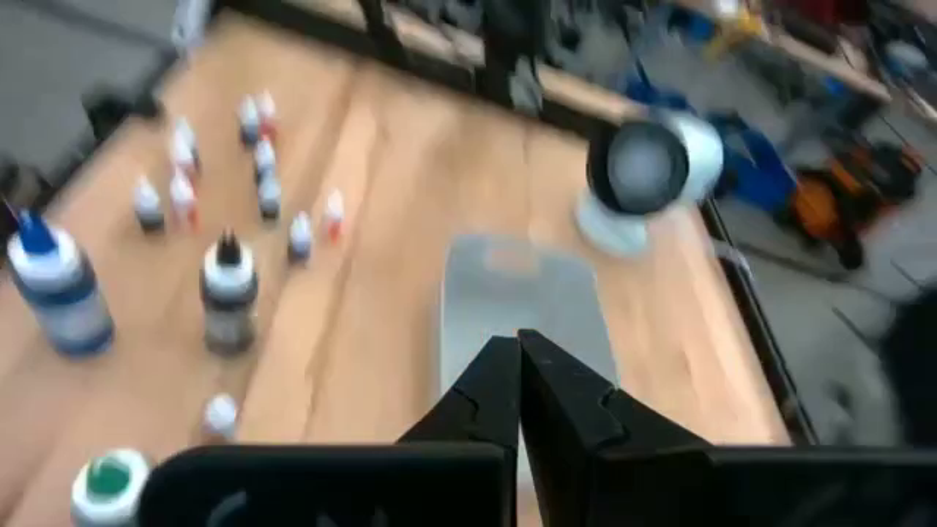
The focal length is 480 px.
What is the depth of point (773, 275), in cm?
234.5
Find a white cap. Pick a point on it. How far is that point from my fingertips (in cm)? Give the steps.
Where the fingertips would meet: pixel (516, 346), depth ≈ 10.9 cm
White cap: pixel (223, 404), depth ≈ 29.5 cm
Forward = object depth − fingertip depth = 29.5 − 10.9 = 18.6 cm
Right of the fingertips ≈ -16.5 cm
Down from the fingertips ≈ 6.8 cm
Total distance = √(forward² + right² + down²) = √(18.6² + (-16.5)² + 6.8²) = 25.8 cm
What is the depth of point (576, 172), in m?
0.676
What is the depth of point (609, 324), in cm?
51.6
